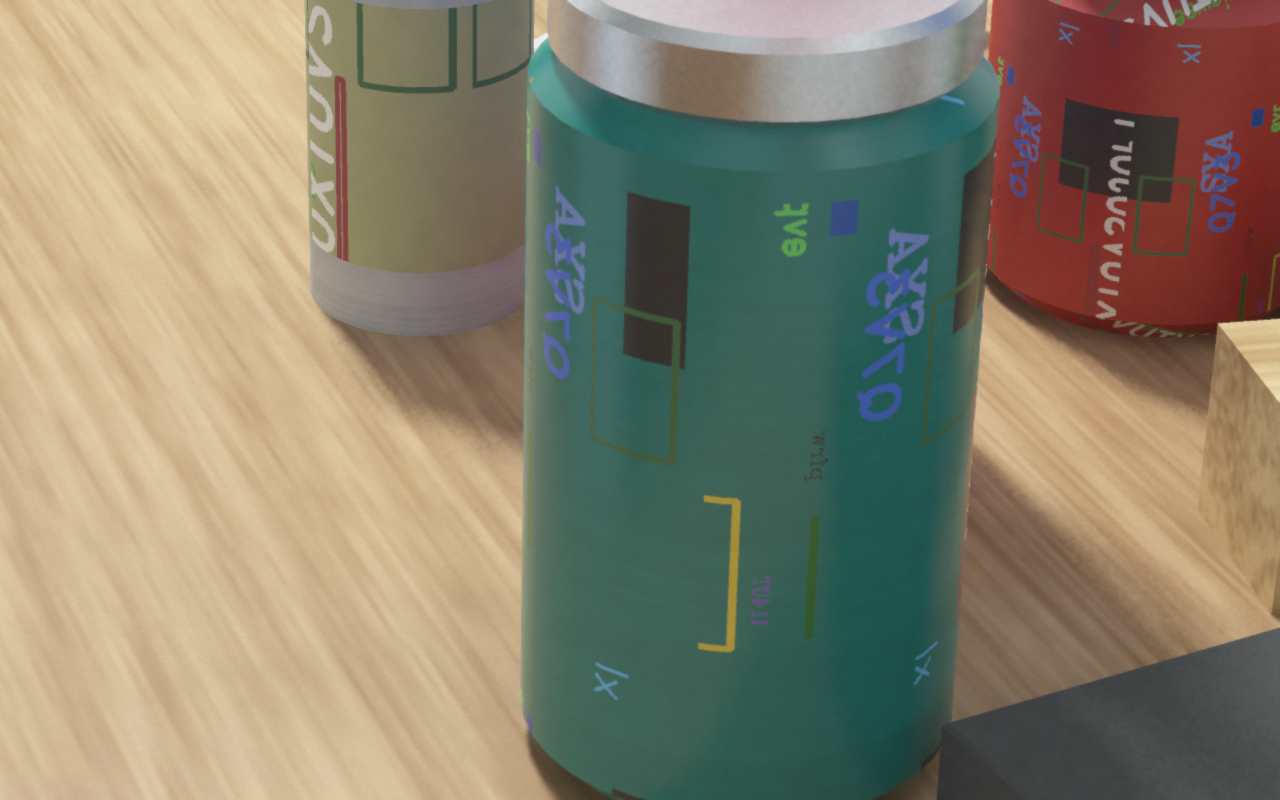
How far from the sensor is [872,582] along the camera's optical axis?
593 mm

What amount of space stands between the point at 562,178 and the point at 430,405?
185 mm

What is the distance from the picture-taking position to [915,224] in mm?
566

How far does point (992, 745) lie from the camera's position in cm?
60.4

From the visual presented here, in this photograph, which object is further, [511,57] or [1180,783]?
[511,57]

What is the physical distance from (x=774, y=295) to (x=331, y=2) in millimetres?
217

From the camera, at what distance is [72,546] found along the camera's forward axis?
69.5 centimetres

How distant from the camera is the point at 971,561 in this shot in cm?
69.9

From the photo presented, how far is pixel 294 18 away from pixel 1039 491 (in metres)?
0.298

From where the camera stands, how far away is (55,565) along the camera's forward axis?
68.9cm

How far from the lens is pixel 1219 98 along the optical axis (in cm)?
75.5

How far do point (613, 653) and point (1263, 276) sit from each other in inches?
9.35

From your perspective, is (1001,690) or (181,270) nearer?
(1001,690)

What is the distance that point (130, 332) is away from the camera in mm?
777

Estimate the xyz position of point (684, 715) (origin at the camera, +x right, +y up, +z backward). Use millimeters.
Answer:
(7, -52, -600)

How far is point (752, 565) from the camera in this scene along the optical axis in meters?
0.585

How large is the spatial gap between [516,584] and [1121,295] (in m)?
0.166

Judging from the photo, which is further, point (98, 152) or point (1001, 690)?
point (98, 152)

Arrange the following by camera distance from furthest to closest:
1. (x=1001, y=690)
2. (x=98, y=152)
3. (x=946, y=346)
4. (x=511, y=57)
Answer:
(x=98, y=152) > (x=511, y=57) > (x=1001, y=690) > (x=946, y=346)

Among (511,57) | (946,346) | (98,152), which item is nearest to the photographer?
(946,346)

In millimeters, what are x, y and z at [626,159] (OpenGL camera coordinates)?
(-2, 37, -559)

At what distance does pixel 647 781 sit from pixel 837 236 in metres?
0.106

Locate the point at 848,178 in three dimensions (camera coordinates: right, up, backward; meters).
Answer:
(0.032, 0.034, -0.555)
